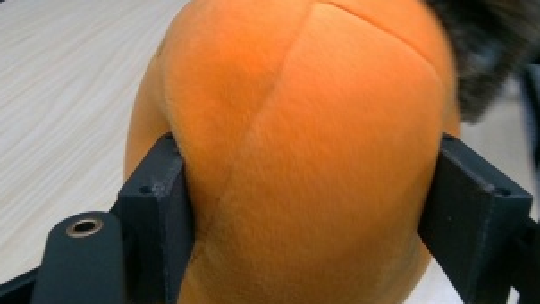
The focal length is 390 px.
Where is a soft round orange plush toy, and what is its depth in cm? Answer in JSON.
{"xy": [297, 88], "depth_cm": 7.4}
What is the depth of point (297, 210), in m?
0.076
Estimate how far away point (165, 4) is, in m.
0.472
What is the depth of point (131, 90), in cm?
33.2
